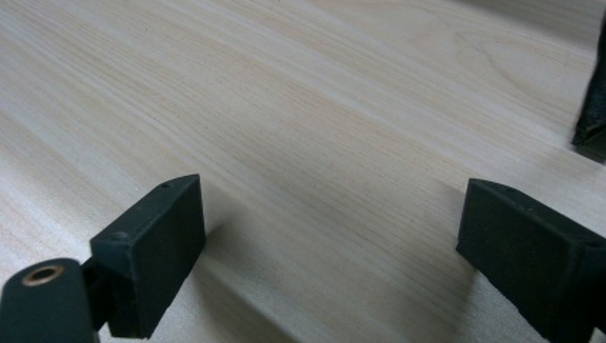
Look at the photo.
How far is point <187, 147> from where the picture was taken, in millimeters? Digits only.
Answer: 146
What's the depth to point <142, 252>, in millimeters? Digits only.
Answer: 64
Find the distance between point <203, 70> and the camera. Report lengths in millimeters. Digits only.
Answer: 172
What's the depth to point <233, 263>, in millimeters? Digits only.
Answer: 103
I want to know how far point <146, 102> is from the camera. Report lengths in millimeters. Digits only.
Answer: 160
